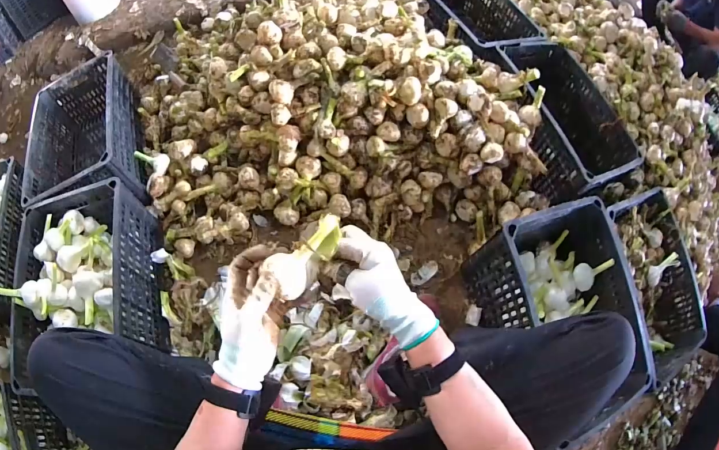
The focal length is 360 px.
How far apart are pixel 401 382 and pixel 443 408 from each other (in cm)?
6.3

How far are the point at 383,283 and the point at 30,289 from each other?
69.3 centimetres

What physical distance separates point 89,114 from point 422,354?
45.29 inches

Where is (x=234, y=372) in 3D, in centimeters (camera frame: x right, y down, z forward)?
(-12.5, 15.8, 33.5)

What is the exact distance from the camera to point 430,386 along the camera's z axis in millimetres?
356

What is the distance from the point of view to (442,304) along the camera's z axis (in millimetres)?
748

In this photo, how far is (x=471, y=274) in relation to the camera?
757 mm

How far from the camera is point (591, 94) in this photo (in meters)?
0.85

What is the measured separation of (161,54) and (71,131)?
406 mm

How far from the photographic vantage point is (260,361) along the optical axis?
0.37 m

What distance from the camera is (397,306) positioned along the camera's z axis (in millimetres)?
373

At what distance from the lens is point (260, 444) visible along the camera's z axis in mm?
461

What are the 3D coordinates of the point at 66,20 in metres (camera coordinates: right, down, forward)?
(-1.229, -0.881, 0.940)

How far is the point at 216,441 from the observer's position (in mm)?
304

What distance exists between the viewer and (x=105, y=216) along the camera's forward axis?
0.65 metres

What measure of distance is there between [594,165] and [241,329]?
3.358ft

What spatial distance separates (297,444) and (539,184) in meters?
0.82

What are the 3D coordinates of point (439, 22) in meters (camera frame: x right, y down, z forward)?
(0.267, -0.599, 0.934)
